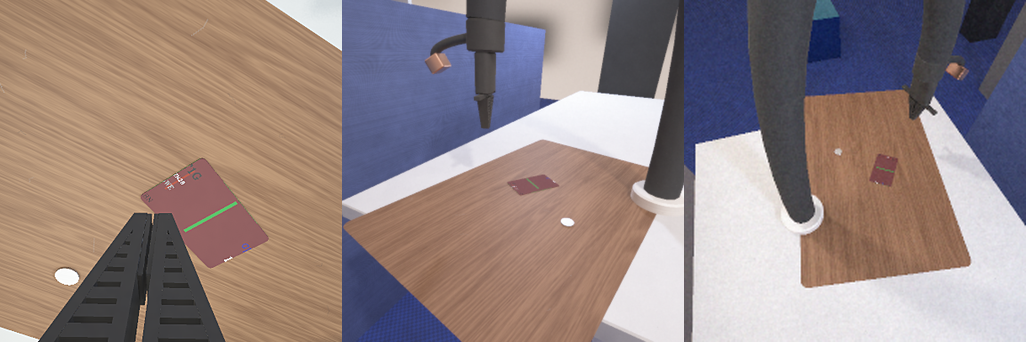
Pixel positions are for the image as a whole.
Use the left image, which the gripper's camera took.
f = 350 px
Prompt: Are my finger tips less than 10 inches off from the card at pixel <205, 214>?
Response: Yes.

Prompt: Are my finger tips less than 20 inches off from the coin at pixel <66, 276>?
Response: Yes.

